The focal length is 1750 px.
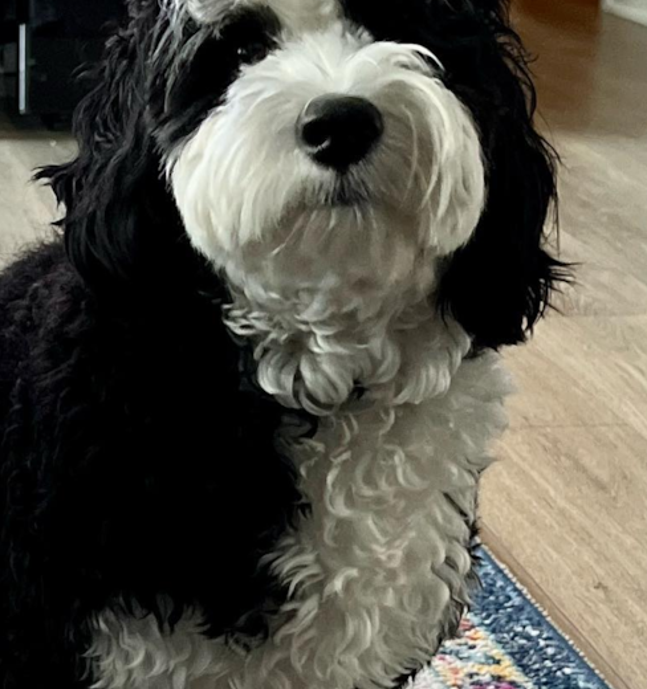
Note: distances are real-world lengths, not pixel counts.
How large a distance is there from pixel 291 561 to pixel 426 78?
0.93 ft

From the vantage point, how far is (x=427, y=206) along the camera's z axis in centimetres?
93

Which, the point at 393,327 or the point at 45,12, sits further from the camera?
the point at 45,12

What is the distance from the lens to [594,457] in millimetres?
2023

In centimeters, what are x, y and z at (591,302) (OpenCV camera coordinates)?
(39, -6, 257)

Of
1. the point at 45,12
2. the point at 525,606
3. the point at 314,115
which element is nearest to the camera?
the point at 314,115

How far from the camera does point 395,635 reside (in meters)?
1.08

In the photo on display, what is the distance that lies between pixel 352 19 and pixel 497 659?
0.76 m

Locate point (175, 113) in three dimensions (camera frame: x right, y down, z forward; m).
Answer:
(-0.08, -0.13, 0.97)

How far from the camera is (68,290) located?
3.48 ft

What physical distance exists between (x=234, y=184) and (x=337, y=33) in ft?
0.38

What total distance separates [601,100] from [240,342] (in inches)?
119

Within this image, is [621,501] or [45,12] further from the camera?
[45,12]

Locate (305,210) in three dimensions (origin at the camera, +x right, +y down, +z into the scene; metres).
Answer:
(-0.01, -0.07, 0.92)

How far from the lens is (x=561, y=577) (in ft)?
5.68

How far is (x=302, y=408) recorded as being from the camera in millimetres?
1018

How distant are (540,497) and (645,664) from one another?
1.15 feet

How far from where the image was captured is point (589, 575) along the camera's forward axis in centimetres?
174

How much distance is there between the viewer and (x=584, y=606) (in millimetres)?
1679

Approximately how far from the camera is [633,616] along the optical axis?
1.66 meters

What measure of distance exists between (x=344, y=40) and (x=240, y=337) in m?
0.18

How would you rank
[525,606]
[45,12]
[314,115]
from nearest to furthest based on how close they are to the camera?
[314,115] → [525,606] → [45,12]

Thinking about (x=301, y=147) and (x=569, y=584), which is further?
(x=569, y=584)
